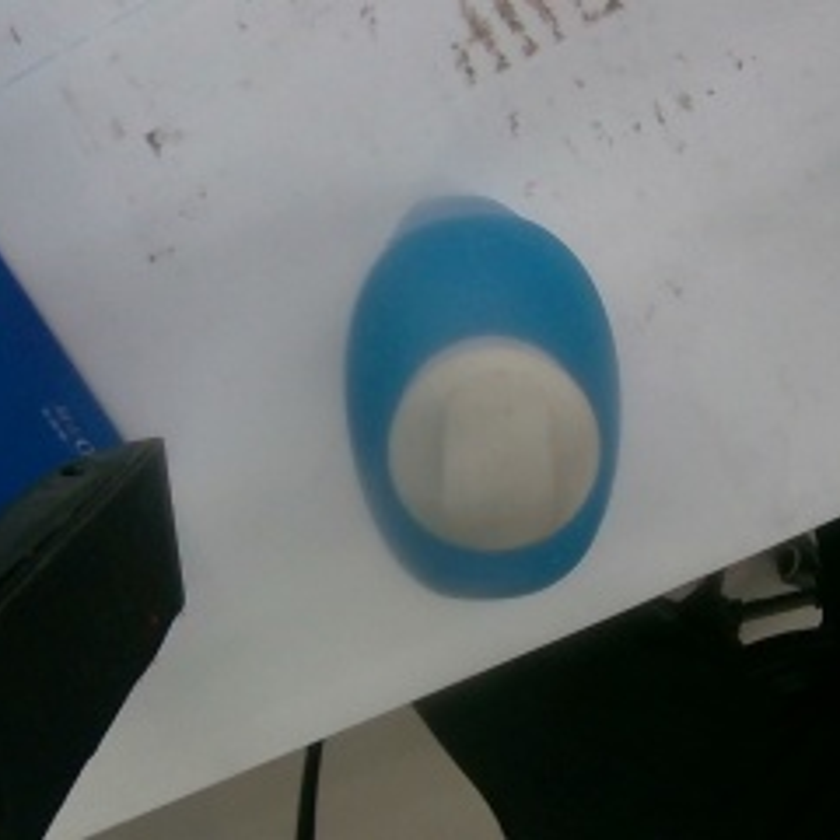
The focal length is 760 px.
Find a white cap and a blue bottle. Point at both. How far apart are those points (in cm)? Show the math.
White cap: at (491, 439), depth ≈ 10.8 cm
Blue bottle: at (484, 376), depth ≈ 11.1 cm
Difference across the image ≈ 0.9 cm
Depth difference = 11.1 - 10.8 = 0.3 cm
Straight-line distance = √(difference across the image² + depth difference²) = √(0.9² + 0.3²) = 0.9 cm
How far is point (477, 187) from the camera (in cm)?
27.1
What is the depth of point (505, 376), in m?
0.111
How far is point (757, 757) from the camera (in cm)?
46.7
